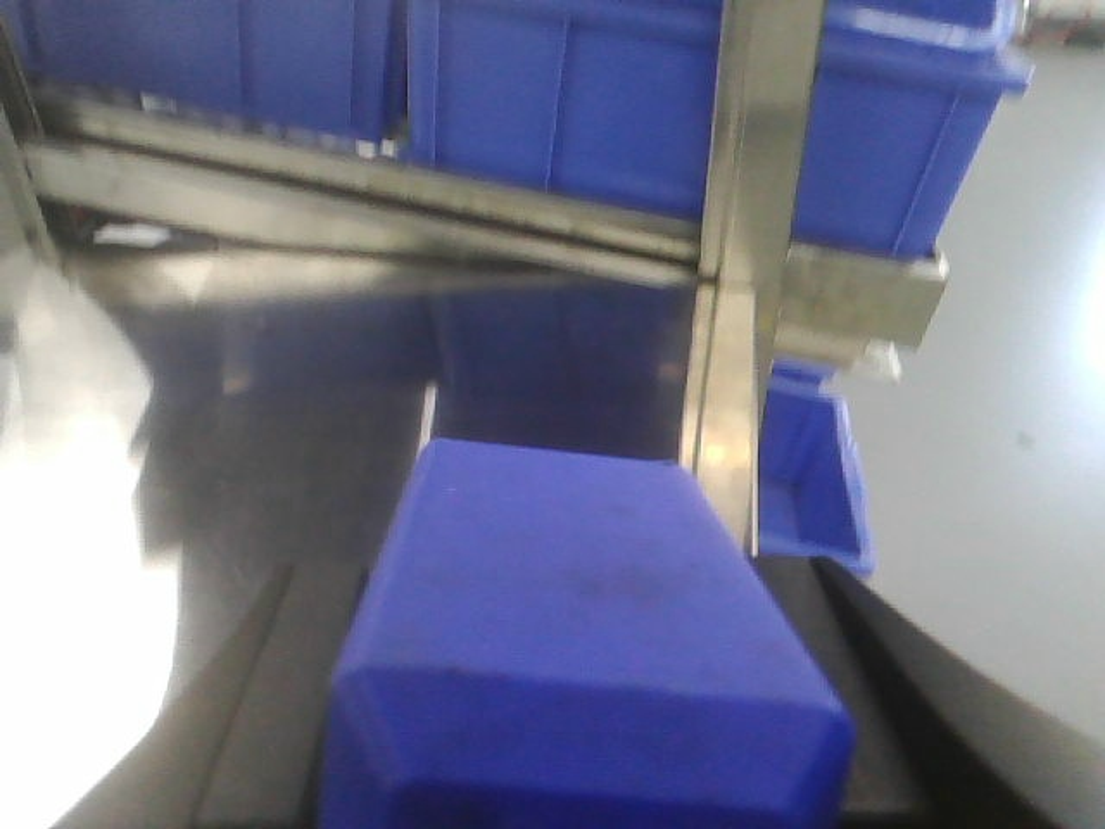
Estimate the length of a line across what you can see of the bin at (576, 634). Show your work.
Physical size ≈ 4.0 cm
Endpoints: (349, 634), (793, 634)
Size in the image = 793 − 349 = 444 px
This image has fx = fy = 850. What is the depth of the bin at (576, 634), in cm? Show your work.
Depth = focal length × physical size / size in the image = 850 × 4.0 / 444 = 7.7 cm
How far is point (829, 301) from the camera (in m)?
0.686
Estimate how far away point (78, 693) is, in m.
0.358
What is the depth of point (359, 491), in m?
0.460
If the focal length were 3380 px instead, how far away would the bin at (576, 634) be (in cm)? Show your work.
Depth = focal length × physical size / size in the image = 3380 × 4.0 / 444 = 30.5 cm
